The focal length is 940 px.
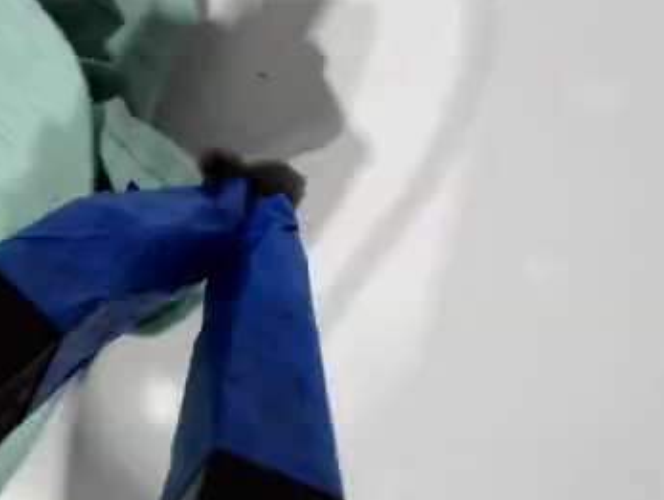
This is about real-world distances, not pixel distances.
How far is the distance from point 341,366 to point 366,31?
9.8cm

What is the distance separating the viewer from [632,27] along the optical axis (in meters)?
0.247

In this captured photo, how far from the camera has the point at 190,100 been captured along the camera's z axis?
0.261 m

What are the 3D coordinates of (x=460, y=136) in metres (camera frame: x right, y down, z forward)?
(0.034, -0.031, 0.261)

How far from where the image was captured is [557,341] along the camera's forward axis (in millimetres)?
277

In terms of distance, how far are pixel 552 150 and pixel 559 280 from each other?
37 mm

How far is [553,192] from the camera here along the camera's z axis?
10.39 inches

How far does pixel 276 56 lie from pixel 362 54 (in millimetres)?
23

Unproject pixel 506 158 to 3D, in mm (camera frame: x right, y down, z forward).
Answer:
(47, -25, 262)

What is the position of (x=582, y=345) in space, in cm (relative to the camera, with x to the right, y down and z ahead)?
(7.0, 2.7, 27.7)

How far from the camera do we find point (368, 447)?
28.9 cm

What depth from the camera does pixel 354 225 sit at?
0.885 ft

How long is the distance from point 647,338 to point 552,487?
0.053m

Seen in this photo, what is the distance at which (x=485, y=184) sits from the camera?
0.867 ft

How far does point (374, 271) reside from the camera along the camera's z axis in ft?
0.898

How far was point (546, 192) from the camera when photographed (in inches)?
10.39

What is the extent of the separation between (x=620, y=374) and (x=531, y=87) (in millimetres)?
87

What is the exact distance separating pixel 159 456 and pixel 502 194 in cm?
13.8
